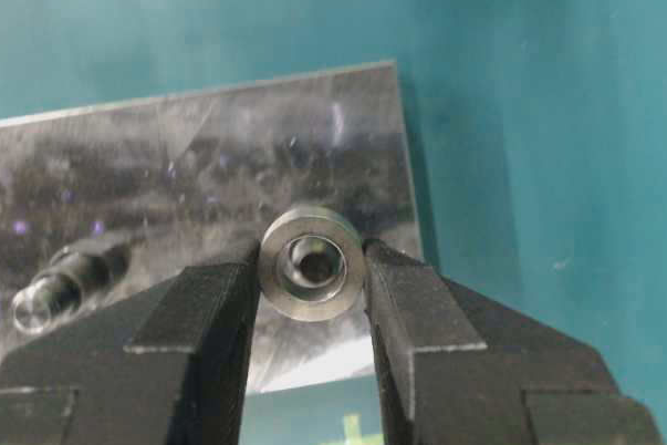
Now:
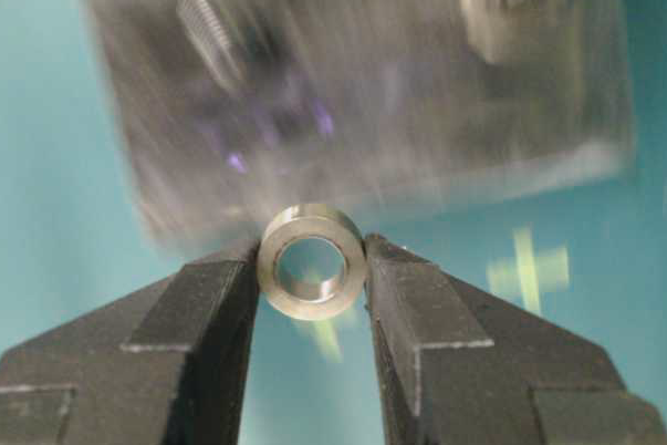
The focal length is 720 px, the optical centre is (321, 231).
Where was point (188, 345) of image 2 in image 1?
on the gripper
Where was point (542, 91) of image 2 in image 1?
hidden
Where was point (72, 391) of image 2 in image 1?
on the gripper
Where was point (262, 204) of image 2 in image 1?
hidden
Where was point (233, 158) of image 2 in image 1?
hidden
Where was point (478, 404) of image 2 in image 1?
on the gripper
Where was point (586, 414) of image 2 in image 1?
on the gripper
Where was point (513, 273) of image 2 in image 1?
[340, 436]
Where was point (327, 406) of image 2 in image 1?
out of view
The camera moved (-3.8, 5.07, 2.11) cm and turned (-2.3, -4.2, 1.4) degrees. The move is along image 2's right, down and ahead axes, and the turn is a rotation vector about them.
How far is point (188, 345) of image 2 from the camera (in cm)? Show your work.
Same point in image 1: it moves with the camera, so can't triangulate
Depth by eye ≈ 8.8 cm
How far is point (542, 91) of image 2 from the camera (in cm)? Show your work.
Same point in image 1: hidden, so can't triangulate
Depth by eye ≈ 21.2 cm
